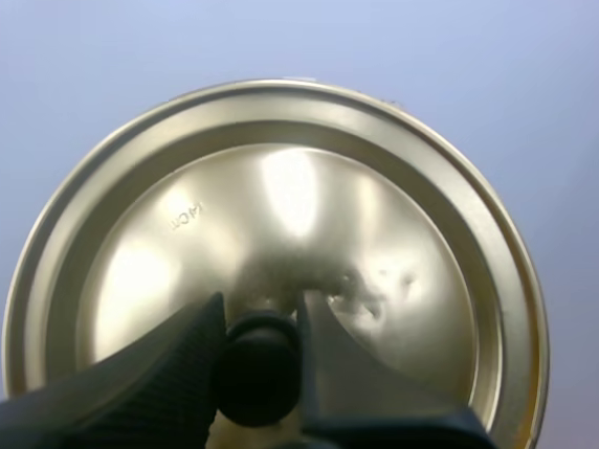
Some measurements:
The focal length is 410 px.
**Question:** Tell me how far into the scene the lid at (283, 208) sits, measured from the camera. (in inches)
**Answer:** 6 in.

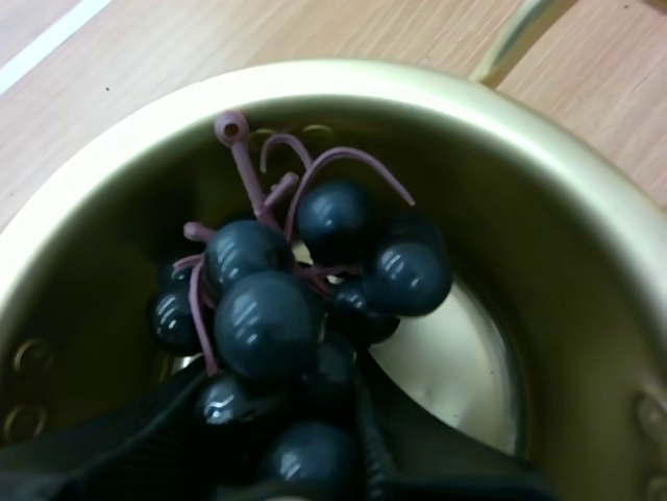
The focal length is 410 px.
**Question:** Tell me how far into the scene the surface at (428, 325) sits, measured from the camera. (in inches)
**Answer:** 6 in.

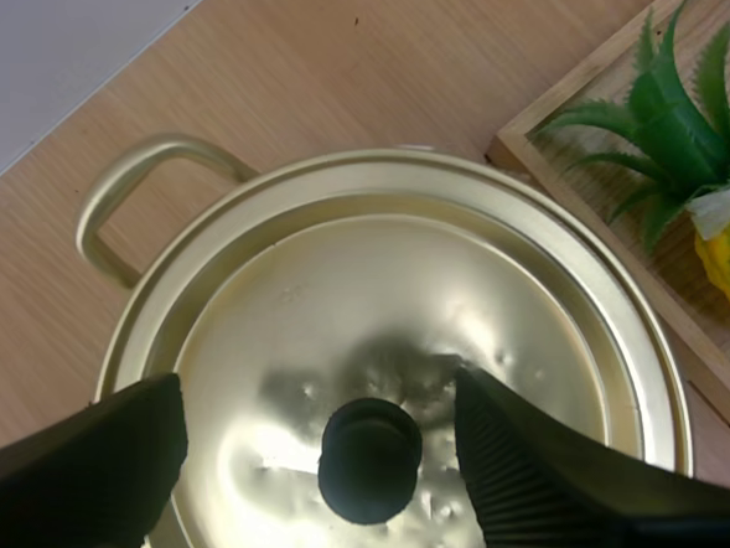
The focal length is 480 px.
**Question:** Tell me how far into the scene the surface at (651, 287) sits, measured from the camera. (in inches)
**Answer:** 7 in.

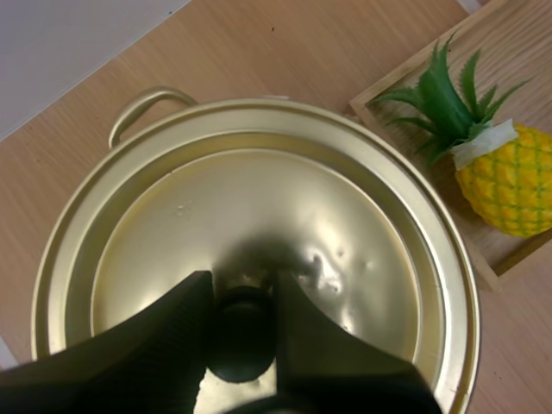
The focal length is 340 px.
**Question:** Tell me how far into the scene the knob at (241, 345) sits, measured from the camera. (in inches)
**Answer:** 4 in.

